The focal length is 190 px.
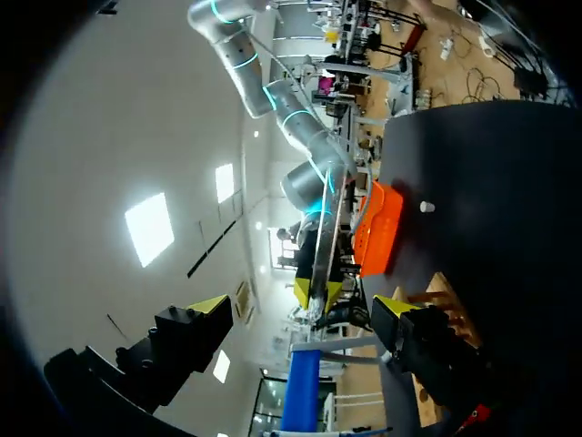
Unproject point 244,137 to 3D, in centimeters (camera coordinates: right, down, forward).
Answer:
(-115.2, -184.0, 352.3)

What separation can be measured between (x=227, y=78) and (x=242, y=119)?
0.99 m

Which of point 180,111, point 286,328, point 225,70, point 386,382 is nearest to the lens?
point 386,382

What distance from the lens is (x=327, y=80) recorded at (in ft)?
12.45

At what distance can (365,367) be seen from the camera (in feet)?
7.97

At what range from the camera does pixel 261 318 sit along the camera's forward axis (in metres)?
4.93

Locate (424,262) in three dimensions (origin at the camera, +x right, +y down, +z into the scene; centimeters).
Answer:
(26.1, 7.3, 34.4)

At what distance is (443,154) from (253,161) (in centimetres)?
438.9

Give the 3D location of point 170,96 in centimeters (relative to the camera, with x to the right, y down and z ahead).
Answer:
(-147.3, -148.5, 142.5)

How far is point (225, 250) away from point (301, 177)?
10.875 ft

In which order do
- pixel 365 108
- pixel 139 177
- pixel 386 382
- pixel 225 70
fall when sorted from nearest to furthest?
1. pixel 386 382
2. pixel 139 177
3. pixel 225 70
4. pixel 365 108

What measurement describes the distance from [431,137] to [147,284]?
7.748 feet

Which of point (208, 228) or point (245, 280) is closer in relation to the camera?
point (208, 228)

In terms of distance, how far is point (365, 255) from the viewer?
0.53 meters

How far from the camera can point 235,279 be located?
3.84 metres

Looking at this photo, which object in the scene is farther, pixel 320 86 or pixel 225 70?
pixel 320 86

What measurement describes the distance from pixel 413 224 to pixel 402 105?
199.7 cm

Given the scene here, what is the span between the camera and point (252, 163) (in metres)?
4.17

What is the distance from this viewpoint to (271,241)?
226.28 inches

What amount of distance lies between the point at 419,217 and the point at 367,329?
4.458 feet

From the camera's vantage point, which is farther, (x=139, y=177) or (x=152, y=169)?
(x=152, y=169)

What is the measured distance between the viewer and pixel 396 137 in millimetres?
520

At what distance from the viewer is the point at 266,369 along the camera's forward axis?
4.00 meters
